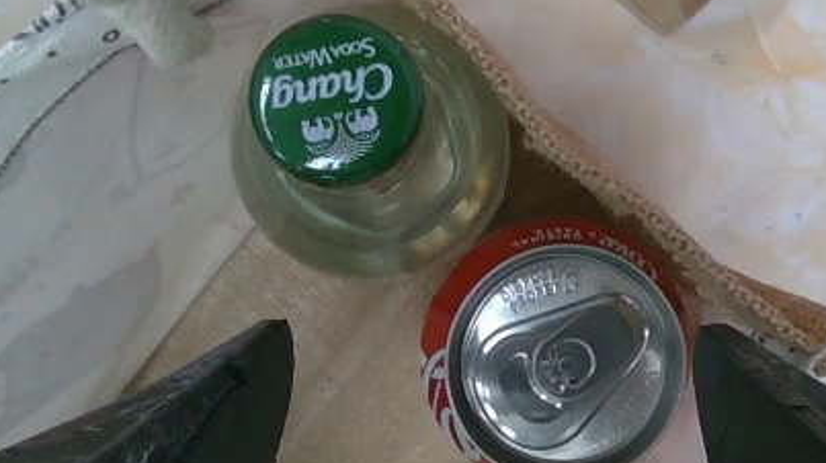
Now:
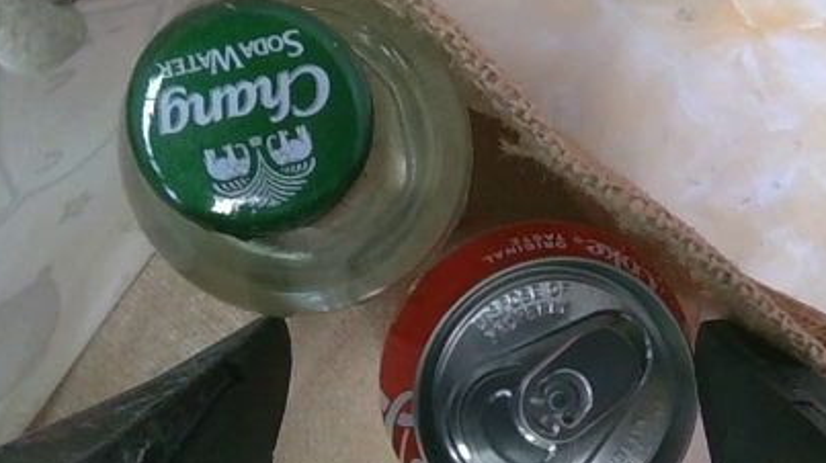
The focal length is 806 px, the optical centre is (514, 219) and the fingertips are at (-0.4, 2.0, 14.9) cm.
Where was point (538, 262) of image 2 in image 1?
[555, 247]
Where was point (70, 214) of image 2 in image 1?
[178, 199]
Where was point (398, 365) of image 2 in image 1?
[436, 329]
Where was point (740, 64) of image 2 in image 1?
[768, 105]
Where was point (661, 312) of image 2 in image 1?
[658, 298]
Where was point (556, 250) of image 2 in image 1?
[572, 240]
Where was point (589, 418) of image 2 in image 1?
[591, 381]
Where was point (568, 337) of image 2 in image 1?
[577, 311]
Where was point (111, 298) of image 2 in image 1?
[201, 280]
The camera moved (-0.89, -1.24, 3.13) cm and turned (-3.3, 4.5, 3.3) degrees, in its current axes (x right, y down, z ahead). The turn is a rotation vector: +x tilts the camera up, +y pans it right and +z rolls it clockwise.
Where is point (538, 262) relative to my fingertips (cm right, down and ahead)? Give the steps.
Match in image 1: (555, 247)
Lens distortion: small
Corrected for the turn = (555, 247) rotated by (3.3, -4.5, -3.3) degrees = (492, 200)
Parallax in y = 200 - 262 = -62 px
Pixels from centre = 200 - 219 = -19 px
Depth = (focal length * move down - pixels from centre * move ahead) / parallax = (806 * (-1.24) - (-19) * 3.13) / (-62) = (-999.44 - (-59.47)) / (-62) = -939.97 / (-62) = 15.2 cm
Right of the camera = (x - centre x) * depth / focal length = (538 - 514) * 15.2 / 806 = 0.5 cm
Down from the camera = (y - centre y) * depth / focal length = (262 - 219) * 15.2 / 806 = 0.8 cm
From the fingertips = (right, down, depth) - fingertips = (0.5, 0.8, 15.2) - (-0.4, 2.0, 14.9) = (0.9, -1.2, 0.3) cm
If I closed now, would that point be between the fingertips? maybe
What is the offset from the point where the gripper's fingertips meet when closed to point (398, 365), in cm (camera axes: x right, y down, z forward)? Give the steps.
Match in image 1: (436, 329)
Lens distortion: small
Corrected for the turn = (436, 329) rotated by (3.3, -4.5, -3.3) degrees = (377, 289)
Parallax in y = 289 - 365 = -76 px
Pixels from centre = 289 - 219 = 70 px
Depth = (focal length * move down - pixels from centre * move ahead) / parallax = (806 * (-1.24) - 70 * 3.13) / (-76) = (-999.44 - 219.1) / (-76) = -1218.54 / (-76) = 16.0 cm
Right of the camera = (x - centre x) * depth / focal length = (398 - 514) * 16.0 / 806 = -2.3 cm
Down from the camera = (y - centre y) * depth / focal length = (365 - 219) * 16.0 / 806 = 2.9 cm
From the fingertips = (right, down, depth) - fingertips = (-2.3, 2.9, 16.0) - (-0.4, 2.0, 14.9) = (-1.9, 0.9, 1.1) cm
If I closed now, would that point be between the fingertips? maybe
